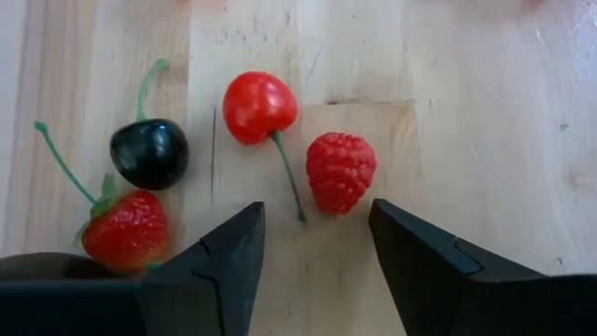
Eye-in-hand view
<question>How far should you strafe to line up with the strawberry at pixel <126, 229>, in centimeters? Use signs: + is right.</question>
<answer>-6.6</answer>
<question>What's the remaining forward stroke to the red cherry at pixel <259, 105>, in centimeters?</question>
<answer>0.7</answer>
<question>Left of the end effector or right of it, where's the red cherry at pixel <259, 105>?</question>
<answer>left</answer>
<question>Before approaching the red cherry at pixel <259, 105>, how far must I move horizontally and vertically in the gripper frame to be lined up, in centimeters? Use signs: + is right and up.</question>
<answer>(-2.3, 3.9)</answer>
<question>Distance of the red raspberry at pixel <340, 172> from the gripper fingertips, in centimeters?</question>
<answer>2.2</answer>
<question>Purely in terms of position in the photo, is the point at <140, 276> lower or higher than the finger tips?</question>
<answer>lower</answer>
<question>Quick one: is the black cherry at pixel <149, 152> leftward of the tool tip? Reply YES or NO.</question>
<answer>YES</answer>
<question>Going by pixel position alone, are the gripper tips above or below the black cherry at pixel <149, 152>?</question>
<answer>below</answer>
